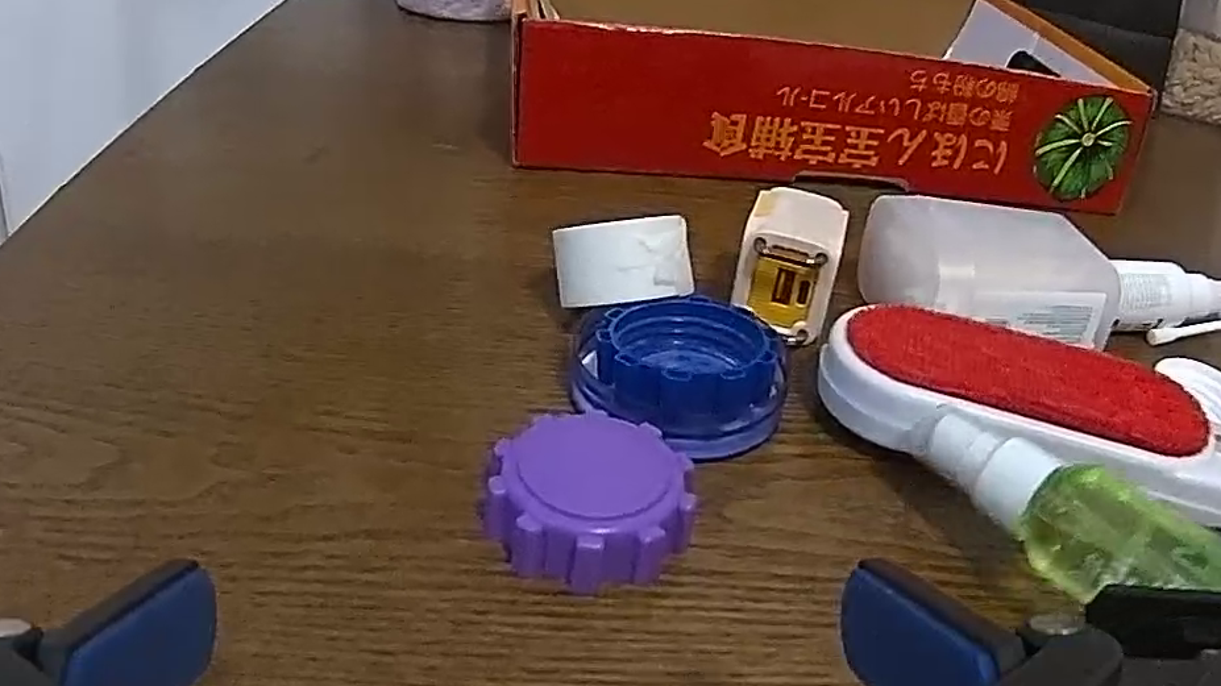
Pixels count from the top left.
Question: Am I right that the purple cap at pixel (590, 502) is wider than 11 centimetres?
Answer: No

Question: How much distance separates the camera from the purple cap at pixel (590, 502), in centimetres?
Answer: 23.1 centimetres

